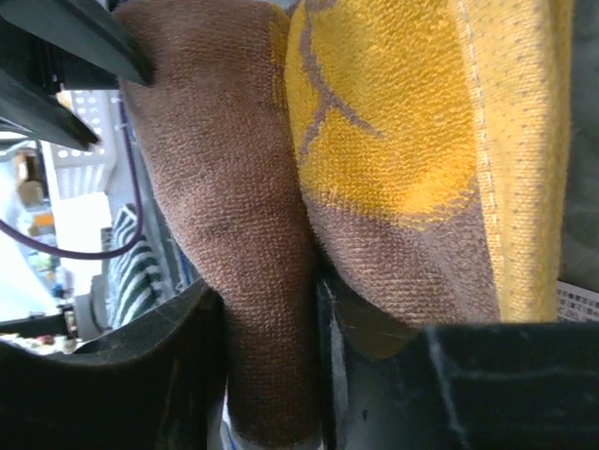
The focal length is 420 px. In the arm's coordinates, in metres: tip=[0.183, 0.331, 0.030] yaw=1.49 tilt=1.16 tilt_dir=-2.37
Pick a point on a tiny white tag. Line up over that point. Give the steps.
Tiny white tag: pixel (583, 306)
Spot straight below the gripper: (275, 266)
Error right in the picture: about 0.088 m
Error up in the picture: about 0.015 m (measured in the arm's xy plane; from this camera angle, the point appears below the landing spot)
Picture right, in the arm's axes = (cos(yaw), sin(yaw)) = (cos(1.49), sin(1.49)) = (0.081, 0.997)
Picture up, in the arm's axes = (-sin(yaw), cos(yaw)) = (-0.997, 0.081)
Move = error right * picture right + error up * picture up = 0.088 * (0.081, 0.997) + 0.015 * (-0.997, 0.081) = (-0.008, 0.089) m
Goal = tip + move = (0.183, 0.331) + (-0.008, 0.089) = (0.175, 0.420) m
Length of the move = sqrt((-0.008)^2 + 0.089^2) = 0.089 m
Lined up to begin with (within 0.02 m)? 0.089 >= 0.02, so no
